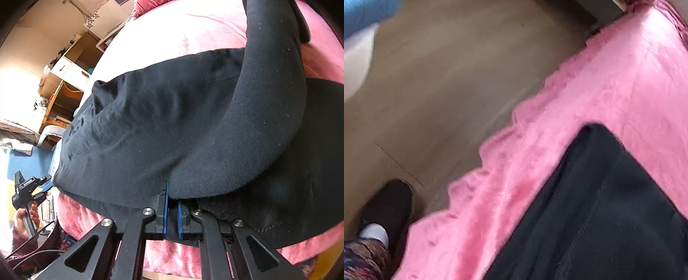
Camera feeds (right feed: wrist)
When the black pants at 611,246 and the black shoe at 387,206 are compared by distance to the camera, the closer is the black pants.
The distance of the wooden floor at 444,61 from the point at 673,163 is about 27 inches.
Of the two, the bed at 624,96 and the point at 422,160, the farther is the point at 422,160.
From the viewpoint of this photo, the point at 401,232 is 18 inches away.
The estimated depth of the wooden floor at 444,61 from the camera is 31 inches.
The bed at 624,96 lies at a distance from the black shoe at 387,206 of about 17 inches.
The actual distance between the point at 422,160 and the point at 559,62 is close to 29 inches.
